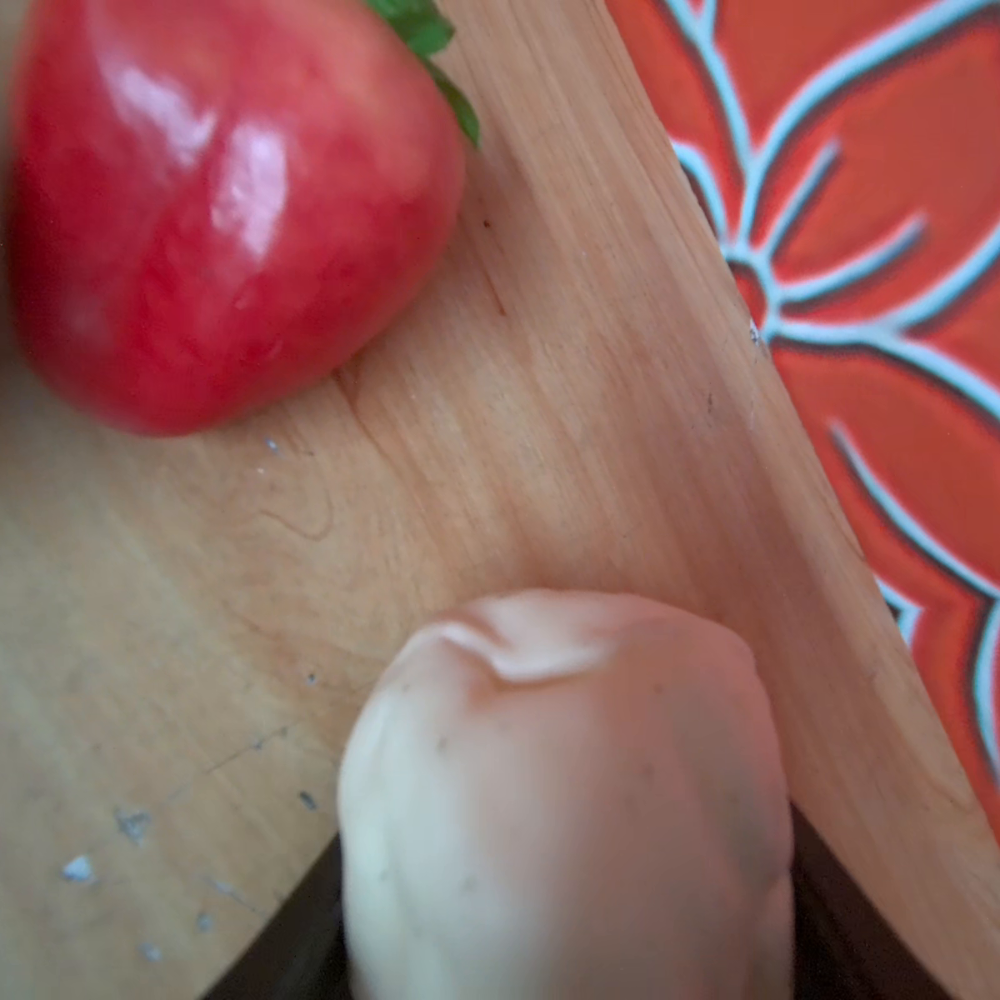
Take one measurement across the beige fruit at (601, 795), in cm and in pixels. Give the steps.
Physical span ≈ 5.8 cm
Edges: (337, 795), (787, 795)
Span in pixels = 787 - 337 = 450 px
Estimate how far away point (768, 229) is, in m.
0.185
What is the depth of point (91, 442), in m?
0.094
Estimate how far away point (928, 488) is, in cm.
17.6
